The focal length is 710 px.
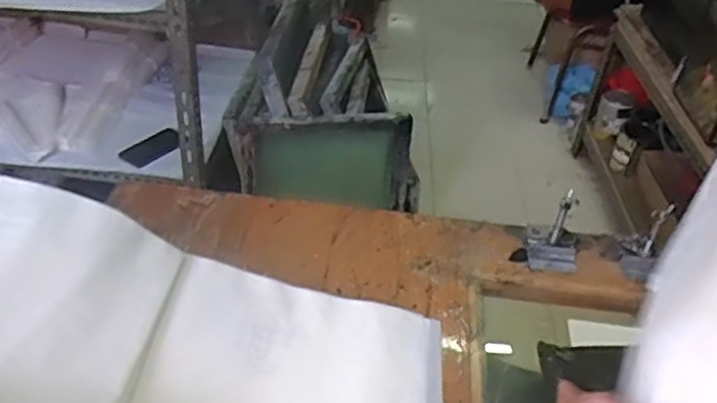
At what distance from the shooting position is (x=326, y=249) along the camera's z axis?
34.17 inches

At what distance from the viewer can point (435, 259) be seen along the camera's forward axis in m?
0.877

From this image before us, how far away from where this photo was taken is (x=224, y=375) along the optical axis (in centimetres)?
67.1

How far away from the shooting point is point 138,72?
5.915ft

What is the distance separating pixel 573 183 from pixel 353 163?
3.047 ft

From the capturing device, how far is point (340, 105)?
5.904ft

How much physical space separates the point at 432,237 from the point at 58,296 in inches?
18.11

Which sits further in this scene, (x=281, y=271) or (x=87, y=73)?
(x=87, y=73)

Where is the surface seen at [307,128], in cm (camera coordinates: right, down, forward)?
(-11.6, -16.7, 162.3)

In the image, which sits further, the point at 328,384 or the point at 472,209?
the point at 472,209

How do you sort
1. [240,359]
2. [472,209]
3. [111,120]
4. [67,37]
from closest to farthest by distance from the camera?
[240,359] < [111,120] < [67,37] < [472,209]

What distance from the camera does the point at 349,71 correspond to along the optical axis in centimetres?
187.6

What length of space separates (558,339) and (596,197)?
161.0 centimetres

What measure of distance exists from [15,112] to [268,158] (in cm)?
59.0

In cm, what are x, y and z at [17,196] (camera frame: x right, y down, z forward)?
(-32.5, -0.4, 67.5)

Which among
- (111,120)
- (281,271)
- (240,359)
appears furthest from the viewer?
(111,120)

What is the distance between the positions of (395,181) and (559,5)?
3.123 feet

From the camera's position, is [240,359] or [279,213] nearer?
[240,359]

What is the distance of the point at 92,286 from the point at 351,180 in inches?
40.99

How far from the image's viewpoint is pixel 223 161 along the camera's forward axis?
1642 mm

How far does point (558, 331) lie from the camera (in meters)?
0.802

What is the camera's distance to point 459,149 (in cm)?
233.7

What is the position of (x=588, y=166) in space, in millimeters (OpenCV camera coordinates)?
(778, -117, 2392)
